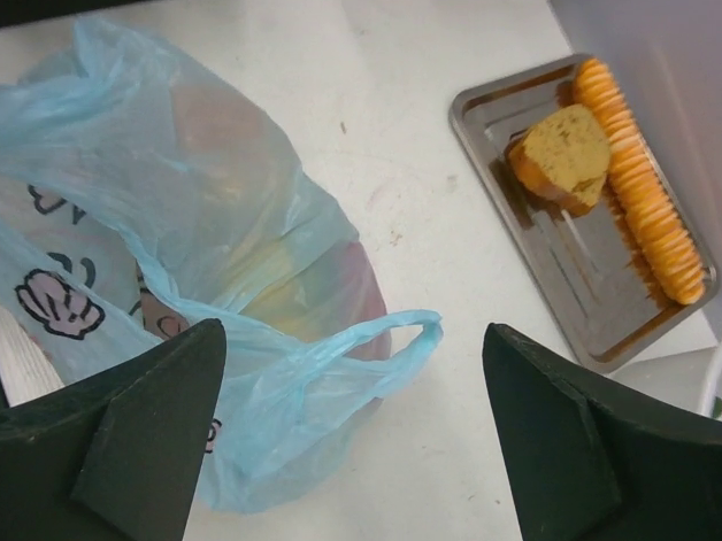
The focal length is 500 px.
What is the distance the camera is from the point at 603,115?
59.9cm

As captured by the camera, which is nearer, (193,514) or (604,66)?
(193,514)

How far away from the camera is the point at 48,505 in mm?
65

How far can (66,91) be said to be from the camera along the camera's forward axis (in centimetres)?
26.2

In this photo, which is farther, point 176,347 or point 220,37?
point 220,37

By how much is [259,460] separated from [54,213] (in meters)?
0.182

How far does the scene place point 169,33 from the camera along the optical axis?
1.575 feet

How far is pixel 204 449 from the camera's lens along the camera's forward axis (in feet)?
0.426

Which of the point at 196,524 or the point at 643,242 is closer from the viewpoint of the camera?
the point at 196,524

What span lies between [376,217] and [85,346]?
11.95 inches

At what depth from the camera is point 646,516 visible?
0.216ft

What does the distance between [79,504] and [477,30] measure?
652mm

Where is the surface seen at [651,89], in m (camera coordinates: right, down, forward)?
(0.363, -0.227, 0.617)

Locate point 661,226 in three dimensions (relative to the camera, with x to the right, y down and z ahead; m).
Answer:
(0.354, -0.051, 0.582)

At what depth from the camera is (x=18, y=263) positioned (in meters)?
0.256

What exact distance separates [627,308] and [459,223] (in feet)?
0.750

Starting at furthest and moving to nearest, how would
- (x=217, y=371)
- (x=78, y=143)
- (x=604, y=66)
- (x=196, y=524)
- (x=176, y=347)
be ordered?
(x=604, y=66) → (x=196, y=524) → (x=78, y=143) → (x=217, y=371) → (x=176, y=347)

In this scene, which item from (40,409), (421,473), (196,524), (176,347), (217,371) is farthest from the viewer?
(421,473)

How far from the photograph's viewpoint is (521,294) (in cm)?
53.3

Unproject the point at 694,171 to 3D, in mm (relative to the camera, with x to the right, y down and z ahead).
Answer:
(411, -122, 606)

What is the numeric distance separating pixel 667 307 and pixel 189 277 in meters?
0.549

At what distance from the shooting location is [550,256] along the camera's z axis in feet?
1.824

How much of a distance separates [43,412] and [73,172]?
0.243 meters
